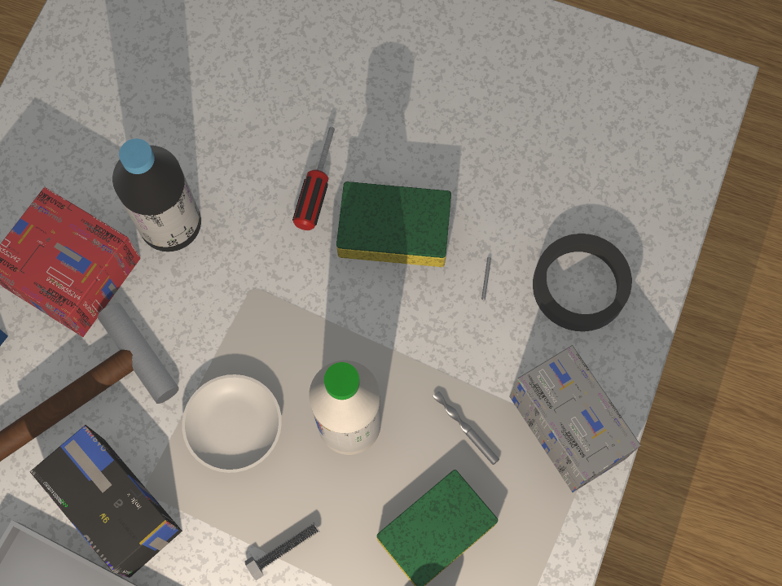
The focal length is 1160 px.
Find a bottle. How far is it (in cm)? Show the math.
Pixel: (156, 195)
Endpoints: (125, 209), (185, 179)
Apparent size = sqrt((185 - 125)**2 + (209 - 179)**2) = 67 px
Physical size ~ 6.4 cm
Depth = focal length * physical size / apparent size = 1160 * 6.4 / 67 = 110.8 cm
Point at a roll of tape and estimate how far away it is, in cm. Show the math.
Pixel: (595, 249)
Endpoints: (555, 323), (608, 241)
Apparent size = sqrt((608 - 555)**2 + (323 - 241)**2) = 98 px
Physical size ~ 10.3 cm
Depth = focal length * physical size / apparent size = 1160 * 10.3 / 98 = 121.9 cm
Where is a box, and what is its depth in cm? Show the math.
Pixel: (64, 261)
Endpoints: (12, 228), (115, 293)
Apparent size = sqrt((115 - 12)**2 + (293 - 228)**2) = 122 px
Physical size ~ 12.0 cm
Depth = focal length * physical size / apparent size = 1160 * 12.0 / 122 = 114.1 cm
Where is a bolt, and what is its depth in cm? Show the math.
Pixel: (278, 552)
Endpoints: (249, 571), (316, 526)
Apparent size = sqrt((316 - 249)**2 + (571 - 526)**2) = 81 px
Physical size ~ 7.6 cm
Depth = focal length * physical size / apparent size = 1160 * 7.6 / 81 = 108.8 cm
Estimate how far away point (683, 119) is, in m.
1.26
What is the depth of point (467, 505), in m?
1.11
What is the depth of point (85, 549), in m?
1.12
